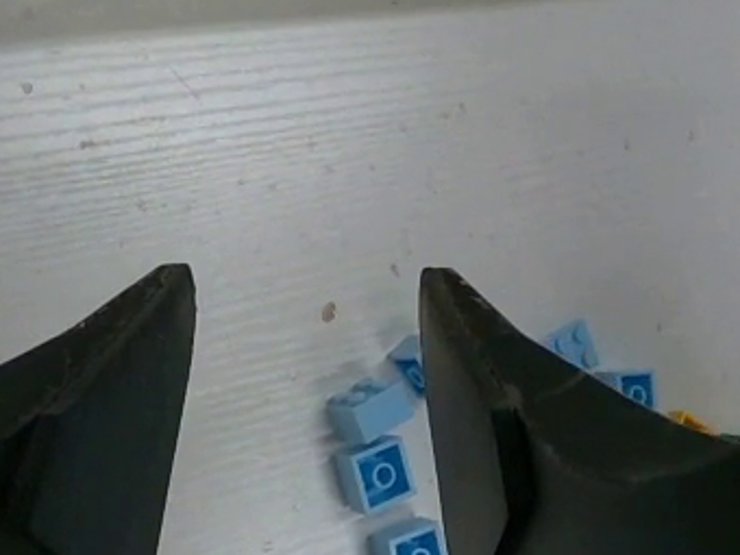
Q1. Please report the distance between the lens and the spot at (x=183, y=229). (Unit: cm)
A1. 22.1 cm

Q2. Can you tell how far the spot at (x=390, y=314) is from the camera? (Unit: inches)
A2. 9.7 in

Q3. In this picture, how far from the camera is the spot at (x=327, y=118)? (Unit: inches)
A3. 9.5 in

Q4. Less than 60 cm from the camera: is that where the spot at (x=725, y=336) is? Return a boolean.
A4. true

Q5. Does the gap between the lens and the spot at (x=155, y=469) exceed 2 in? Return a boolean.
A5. true

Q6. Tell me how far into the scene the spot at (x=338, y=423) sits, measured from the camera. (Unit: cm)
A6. 23.4 cm

